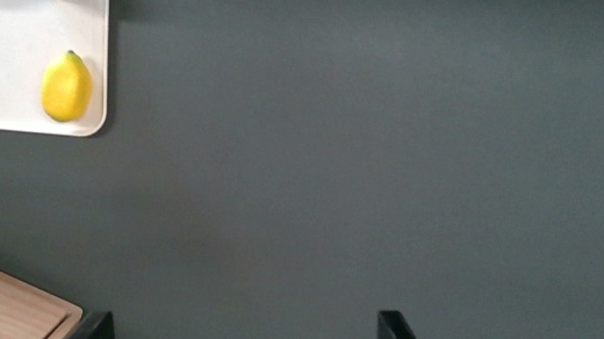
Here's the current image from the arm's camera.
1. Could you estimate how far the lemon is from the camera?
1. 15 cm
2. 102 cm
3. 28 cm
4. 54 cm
4. 54 cm
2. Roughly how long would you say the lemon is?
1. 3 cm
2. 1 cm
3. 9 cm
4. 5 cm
3. 9 cm
